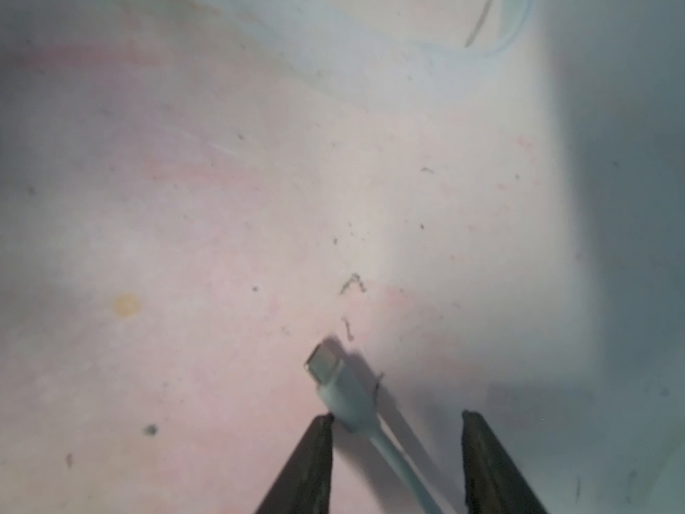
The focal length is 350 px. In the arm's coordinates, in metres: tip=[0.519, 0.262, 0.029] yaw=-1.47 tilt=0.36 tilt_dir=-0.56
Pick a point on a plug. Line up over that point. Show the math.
Plug: at (325, 365)
Spot straight below the gripper: (383, 408)
Offset right in the picture: about -0.017 m
Offset up in the picture: about 0.015 m
Picture right, in the arm's axes = (cos(yaw), sin(yaw)) = (cos(-1.47), sin(-1.47)) = (0.101, -0.995)
Picture up, in the arm's axes = (-sin(yaw), cos(yaw)) = (0.995, 0.101)
Move = offset right * picture right + offset up * picture up = -0.017 * (0.101, -0.995) + 0.015 * (0.995, 0.101) = (0.013, 0.018) m
Goal = tip + move = (0.519, 0.262) + (0.013, 0.018) = (0.532, 0.280) m
Length of the move = sqrt(0.013^2 + 0.018^2) = 0.022 m
Lined up to begin with (within 0.02 m)? 0.022 >= 0.02, so no
